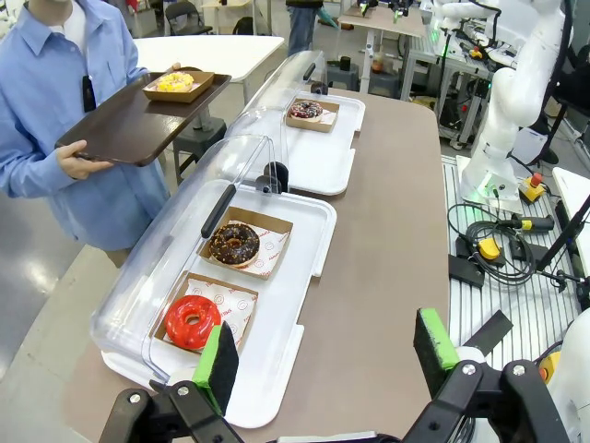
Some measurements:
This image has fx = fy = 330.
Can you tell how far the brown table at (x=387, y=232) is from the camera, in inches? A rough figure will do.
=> approx. 27 inches
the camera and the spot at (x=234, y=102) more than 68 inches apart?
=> yep
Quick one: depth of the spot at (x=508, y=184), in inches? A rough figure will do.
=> approx. 36 inches
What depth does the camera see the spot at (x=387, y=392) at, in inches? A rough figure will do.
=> approx. 18 inches
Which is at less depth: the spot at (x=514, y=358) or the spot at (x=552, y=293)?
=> the spot at (x=514, y=358)
